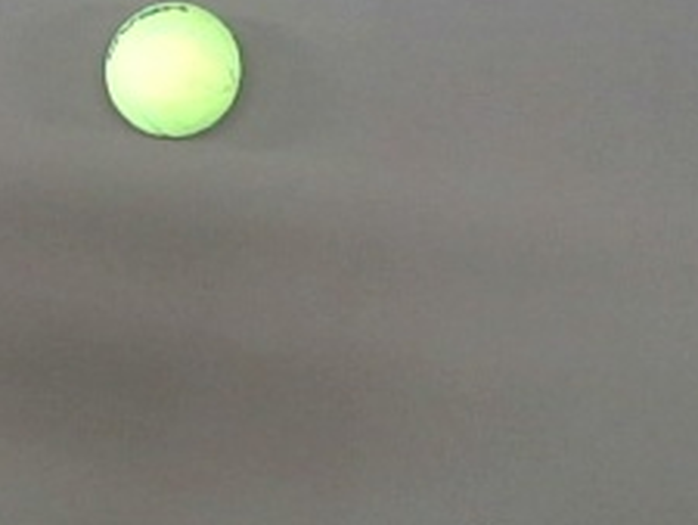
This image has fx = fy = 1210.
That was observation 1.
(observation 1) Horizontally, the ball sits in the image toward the left.
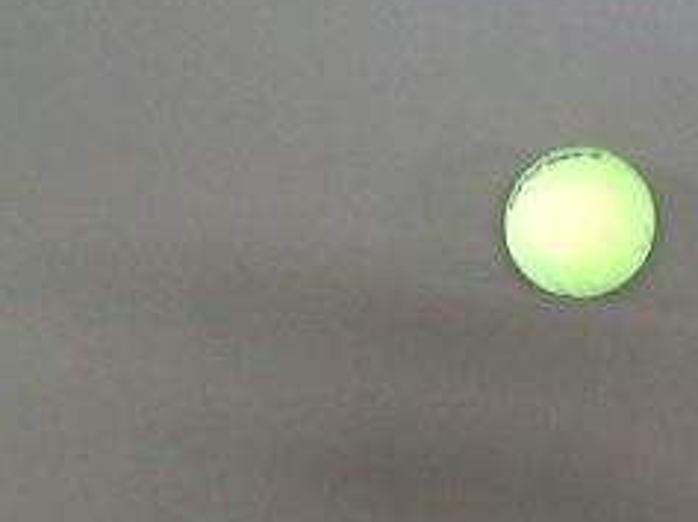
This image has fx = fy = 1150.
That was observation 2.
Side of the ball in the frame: right.
